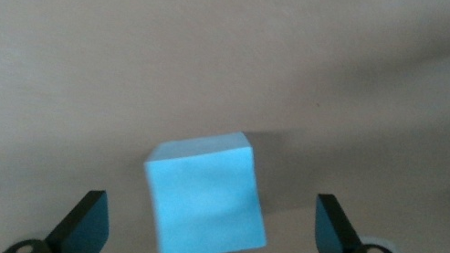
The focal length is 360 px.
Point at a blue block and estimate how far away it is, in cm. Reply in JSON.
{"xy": [202, 177], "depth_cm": 18.2}
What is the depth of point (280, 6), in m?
0.26
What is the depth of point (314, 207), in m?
0.26
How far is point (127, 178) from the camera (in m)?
0.25
